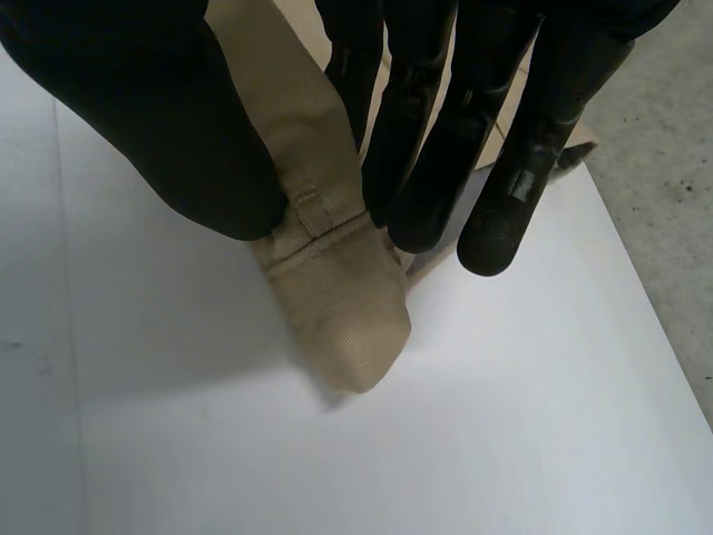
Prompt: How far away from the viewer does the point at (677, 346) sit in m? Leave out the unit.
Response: 0.465

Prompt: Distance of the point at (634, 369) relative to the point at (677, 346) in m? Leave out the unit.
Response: 0.102

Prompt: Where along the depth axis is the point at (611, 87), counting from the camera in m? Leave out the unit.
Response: 0.514

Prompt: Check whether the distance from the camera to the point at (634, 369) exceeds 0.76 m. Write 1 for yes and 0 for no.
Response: 0

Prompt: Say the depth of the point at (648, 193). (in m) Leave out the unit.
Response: 0.486

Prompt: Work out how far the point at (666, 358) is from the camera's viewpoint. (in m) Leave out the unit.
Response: 0.452

